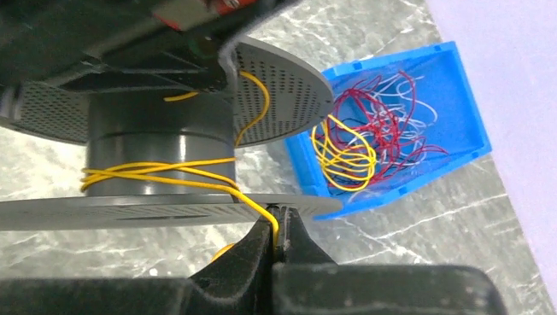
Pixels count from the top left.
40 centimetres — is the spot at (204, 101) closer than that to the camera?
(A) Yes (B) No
(A)
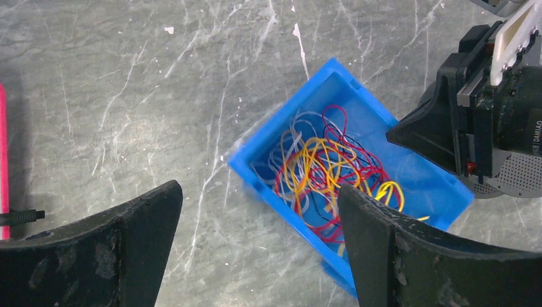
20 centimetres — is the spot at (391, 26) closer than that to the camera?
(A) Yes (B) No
(B)
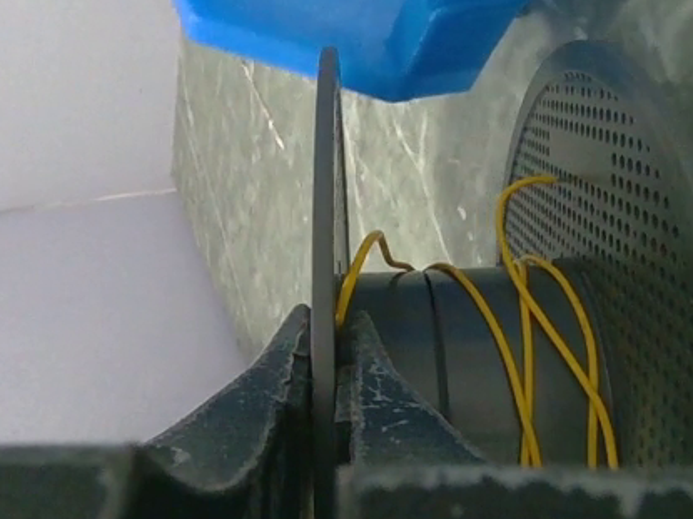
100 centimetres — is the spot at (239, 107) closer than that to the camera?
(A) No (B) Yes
(B)
